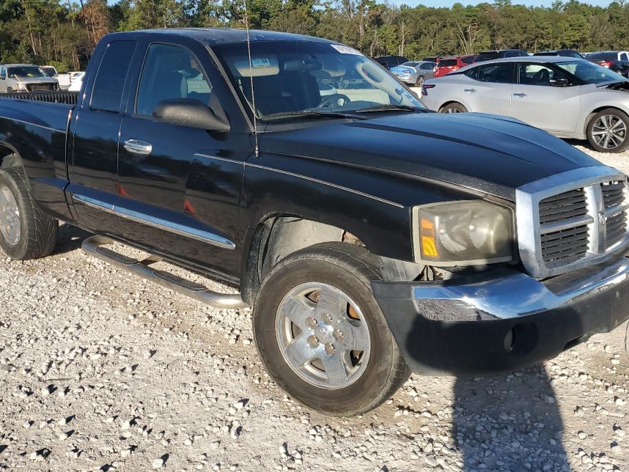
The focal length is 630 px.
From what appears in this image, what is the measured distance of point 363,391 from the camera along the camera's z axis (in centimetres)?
290

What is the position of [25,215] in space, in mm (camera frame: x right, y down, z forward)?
(-2403, -172, 5145)

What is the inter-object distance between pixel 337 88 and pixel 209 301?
5.17 feet

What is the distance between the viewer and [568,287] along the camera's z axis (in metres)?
2.77

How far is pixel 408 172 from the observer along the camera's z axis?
9.22 feet

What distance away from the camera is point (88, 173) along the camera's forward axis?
4.37m

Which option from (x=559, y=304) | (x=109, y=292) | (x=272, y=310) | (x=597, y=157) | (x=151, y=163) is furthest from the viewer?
(x=597, y=157)

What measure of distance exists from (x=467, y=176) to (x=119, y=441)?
2.03m

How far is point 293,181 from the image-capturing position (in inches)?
121

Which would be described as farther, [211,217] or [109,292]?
[109,292]

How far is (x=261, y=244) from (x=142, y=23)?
61635 mm

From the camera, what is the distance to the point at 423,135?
3.24 meters

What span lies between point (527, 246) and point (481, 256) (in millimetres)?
191

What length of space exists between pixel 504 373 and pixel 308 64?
2.32 meters

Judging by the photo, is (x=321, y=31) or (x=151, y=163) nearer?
(x=151, y=163)

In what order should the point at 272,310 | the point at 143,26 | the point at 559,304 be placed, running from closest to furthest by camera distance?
the point at 559,304 → the point at 272,310 → the point at 143,26

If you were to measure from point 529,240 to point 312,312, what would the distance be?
3.45ft

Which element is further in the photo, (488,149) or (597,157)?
(597,157)

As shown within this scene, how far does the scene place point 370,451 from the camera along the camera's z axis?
291cm

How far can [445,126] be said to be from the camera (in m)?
3.46

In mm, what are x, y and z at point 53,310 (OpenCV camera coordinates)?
(-1895, 542, 4512)

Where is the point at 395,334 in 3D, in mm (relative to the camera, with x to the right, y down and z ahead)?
(342, 416, 2691)

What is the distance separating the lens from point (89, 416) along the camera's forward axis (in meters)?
3.19
